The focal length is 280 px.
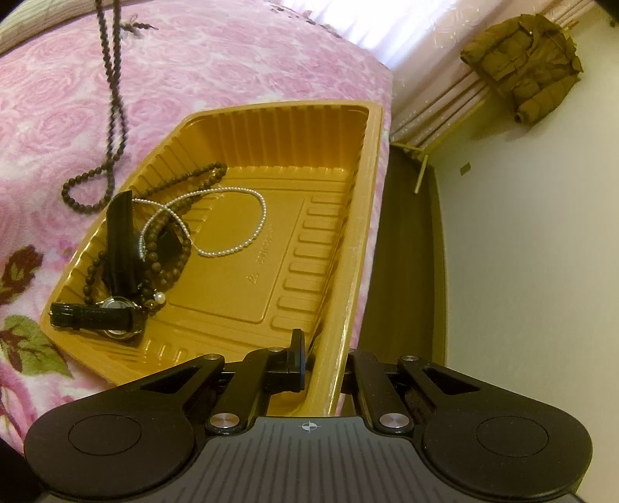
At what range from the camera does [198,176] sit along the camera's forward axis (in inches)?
10.79

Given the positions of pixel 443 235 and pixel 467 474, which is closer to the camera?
pixel 467 474

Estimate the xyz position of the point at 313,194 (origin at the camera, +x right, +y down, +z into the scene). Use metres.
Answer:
(0.006, -0.066, 0.256)

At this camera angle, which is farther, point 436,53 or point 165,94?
point 436,53

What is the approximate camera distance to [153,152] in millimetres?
231

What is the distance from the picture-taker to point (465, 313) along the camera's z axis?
1148 mm

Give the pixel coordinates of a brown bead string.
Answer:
[170, 248]

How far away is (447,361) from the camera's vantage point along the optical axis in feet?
3.647

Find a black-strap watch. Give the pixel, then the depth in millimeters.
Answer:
(112, 313), 159 millimeters

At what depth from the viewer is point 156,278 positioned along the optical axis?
0.207 m

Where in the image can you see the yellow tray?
[348, 217]

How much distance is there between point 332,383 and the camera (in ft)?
0.326

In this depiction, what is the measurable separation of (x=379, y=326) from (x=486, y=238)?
0.701 metres

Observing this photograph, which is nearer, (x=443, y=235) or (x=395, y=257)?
(x=395, y=257)

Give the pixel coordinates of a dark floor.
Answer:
(402, 252)

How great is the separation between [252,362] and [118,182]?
0.265m

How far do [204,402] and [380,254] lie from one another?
1312 millimetres

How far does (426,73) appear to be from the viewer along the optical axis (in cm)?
136.8

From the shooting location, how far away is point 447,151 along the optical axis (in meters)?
1.756

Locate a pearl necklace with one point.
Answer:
[248,228]

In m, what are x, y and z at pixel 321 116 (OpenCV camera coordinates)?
(0.012, -0.138, 0.240)

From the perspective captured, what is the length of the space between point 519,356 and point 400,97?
1.623m

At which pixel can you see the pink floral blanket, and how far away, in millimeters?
(217,70), 424 millimeters
